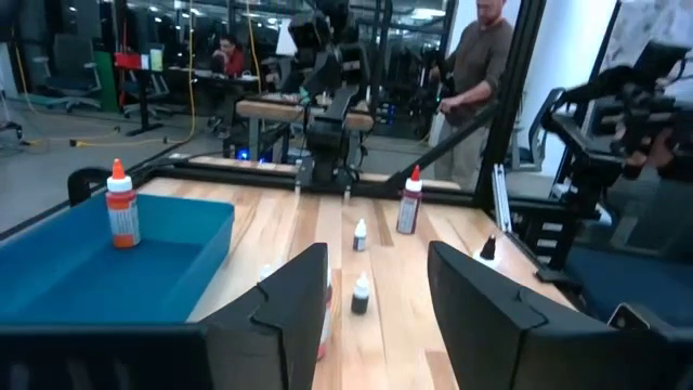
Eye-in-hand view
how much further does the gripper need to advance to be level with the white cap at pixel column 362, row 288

25.0 cm

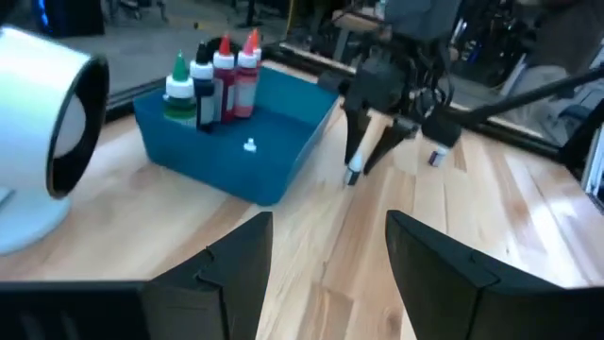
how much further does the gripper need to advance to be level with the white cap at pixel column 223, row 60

34.0 cm

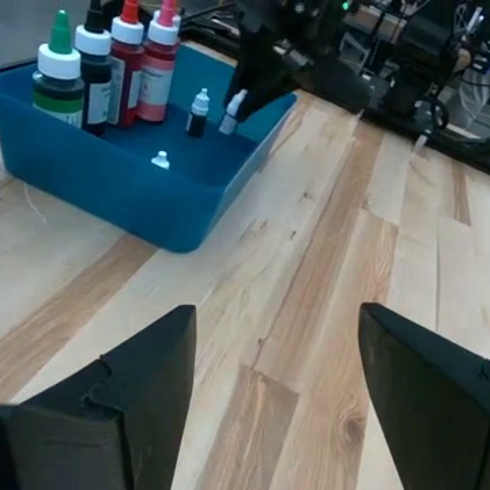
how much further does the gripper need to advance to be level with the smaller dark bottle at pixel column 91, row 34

28.5 cm

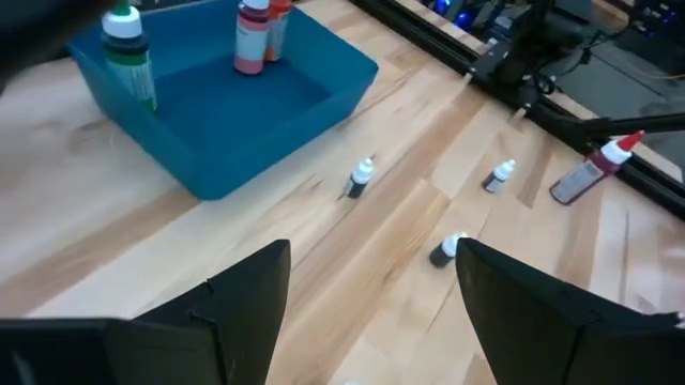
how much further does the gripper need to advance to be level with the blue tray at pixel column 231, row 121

28.5 cm

